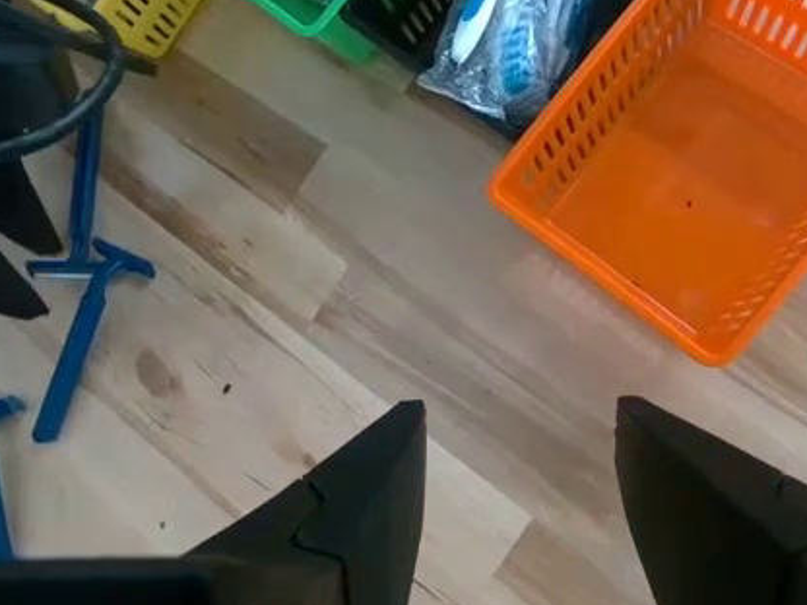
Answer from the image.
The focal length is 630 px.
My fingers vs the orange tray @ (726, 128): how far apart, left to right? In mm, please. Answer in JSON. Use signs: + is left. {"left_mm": -104}
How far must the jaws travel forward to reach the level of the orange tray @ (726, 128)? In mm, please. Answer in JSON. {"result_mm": 199}
